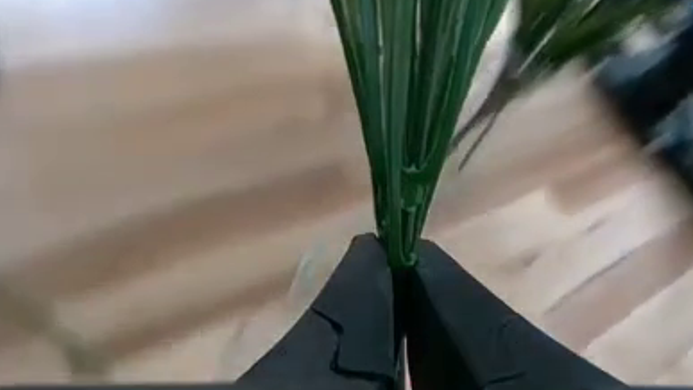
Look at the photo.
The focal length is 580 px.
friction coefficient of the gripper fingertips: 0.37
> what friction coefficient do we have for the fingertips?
The fingertip friction coefficient is 0.37.
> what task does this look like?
The gripper seems to be picking up or moving some artificial-looking greenery.
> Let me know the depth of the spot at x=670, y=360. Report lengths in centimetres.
About 54.2 cm.
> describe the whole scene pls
Two black gripper fingers are pinching the base of a bunch of green, grass-like stems. Behind it is a blurry wood-look surface with light and brown strips. More greenery and a dark object are out of focus at the upper right.
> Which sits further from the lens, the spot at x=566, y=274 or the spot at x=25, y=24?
The spot at x=566, y=274.
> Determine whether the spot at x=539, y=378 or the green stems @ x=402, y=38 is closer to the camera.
The spot at x=539, y=378.
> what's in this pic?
A black gripper holding a bunch of green plastic-looking stems over a blurred wood-patterned surface.
